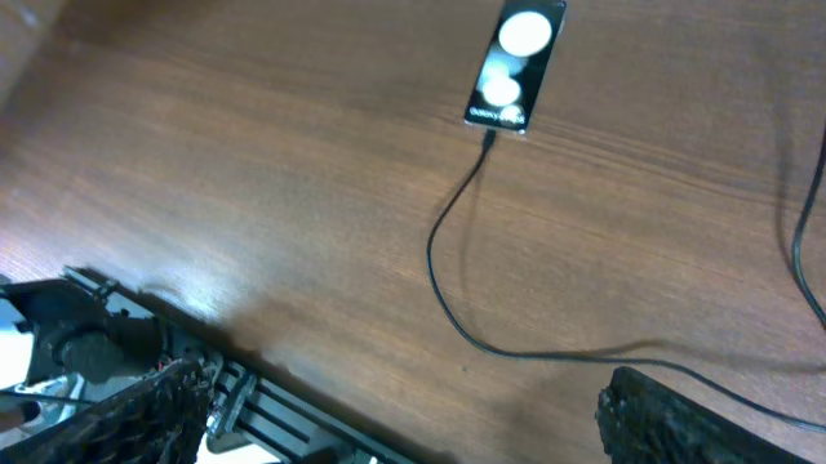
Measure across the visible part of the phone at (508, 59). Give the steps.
Actual span ≈ 7.0 cm
Opposite edges: (487, 52), (544, 72)
Apparent span = √((544 − 487)² + (72 − 52)²) = 60 px
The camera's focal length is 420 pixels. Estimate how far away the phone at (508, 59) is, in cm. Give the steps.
Depth = focal length × actual span ÷ apparent span = 420 × 7.0 ÷ 60 = 49.0 cm
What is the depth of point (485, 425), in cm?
37.7
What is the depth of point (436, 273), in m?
0.427
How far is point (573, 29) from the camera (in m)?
0.459
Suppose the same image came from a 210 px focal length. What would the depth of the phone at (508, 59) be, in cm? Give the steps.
Depth = focal length × actual span ÷ apparent span = 210 × 7.0 ÷ 60 = 24.5 cm
